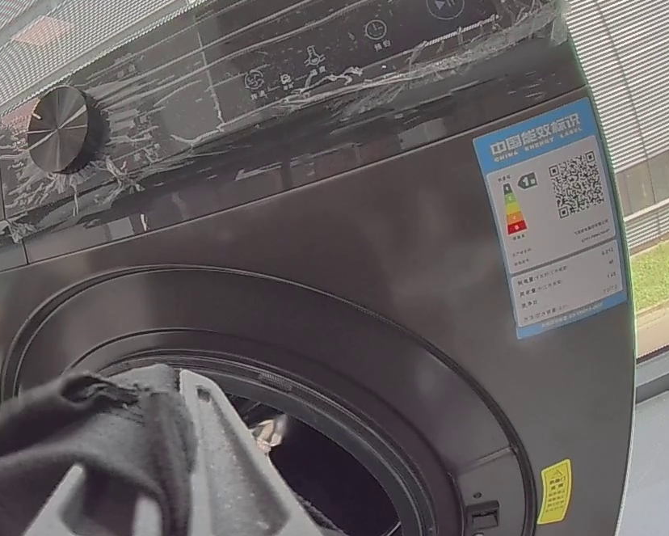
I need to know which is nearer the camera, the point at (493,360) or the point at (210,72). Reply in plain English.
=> I'd say the point at (210,72).
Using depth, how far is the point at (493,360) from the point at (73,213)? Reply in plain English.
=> Around 273 mm.
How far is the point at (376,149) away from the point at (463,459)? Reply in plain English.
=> 203 mm or so.
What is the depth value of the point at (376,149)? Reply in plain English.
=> The camera is 215 mm from the point at (376,149).
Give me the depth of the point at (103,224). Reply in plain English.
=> Close to 242 mm.
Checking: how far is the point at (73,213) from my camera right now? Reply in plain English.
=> I'd estimate 241 mm.
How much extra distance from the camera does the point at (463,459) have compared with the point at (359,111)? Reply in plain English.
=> Close to 75 mm.
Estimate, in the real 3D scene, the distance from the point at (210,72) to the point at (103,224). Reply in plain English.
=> I get 122 mm.
